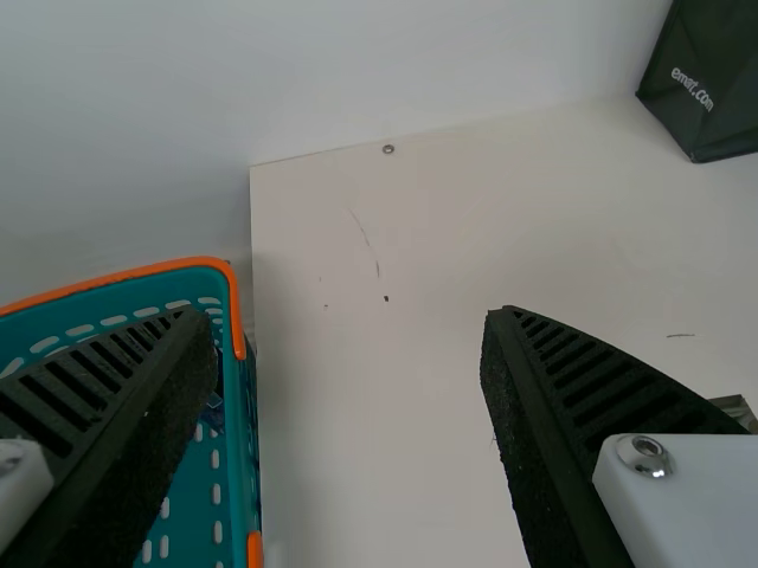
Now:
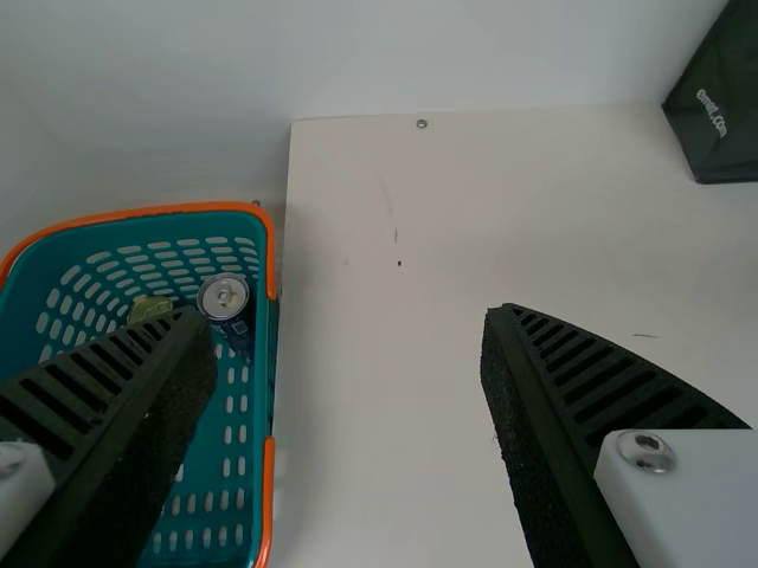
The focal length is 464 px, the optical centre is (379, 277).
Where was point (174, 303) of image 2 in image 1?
hidden
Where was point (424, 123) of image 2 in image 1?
[391, 148]
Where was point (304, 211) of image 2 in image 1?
[273, 258]
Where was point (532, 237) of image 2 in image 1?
[529, 247]
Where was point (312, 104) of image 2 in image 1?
[268, 146]
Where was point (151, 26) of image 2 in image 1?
[79, 84]
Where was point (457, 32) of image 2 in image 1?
[409, 45]
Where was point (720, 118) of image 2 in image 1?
[703, 92]
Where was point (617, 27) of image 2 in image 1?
[575, 17]
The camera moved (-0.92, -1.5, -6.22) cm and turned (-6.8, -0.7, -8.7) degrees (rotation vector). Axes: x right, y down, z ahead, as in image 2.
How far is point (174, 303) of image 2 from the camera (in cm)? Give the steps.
Same point in image 1: hidden, so can't triangulate
Depth ≈ 62.1 cm
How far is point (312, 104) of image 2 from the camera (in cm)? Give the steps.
Same point in image 1: (268, 146)
Lens distortion: small
Corrected for the turn = (268, 146) rotated by (6.8, 0.7, 8.7) degrees = (295, 69)
Disparity in y = 69 - 104 = -35 px
Pixels from centre = 69 - 277 = -208 px
Depth = (focal length * move down - pixels from centre * move ahead) / disparity = (464 * (-1.5) - (-208) * (-6.22)) / (-35) = (-696 - 1293.76) / (-35) = -1989.76 / (-35) = 56.9 cm
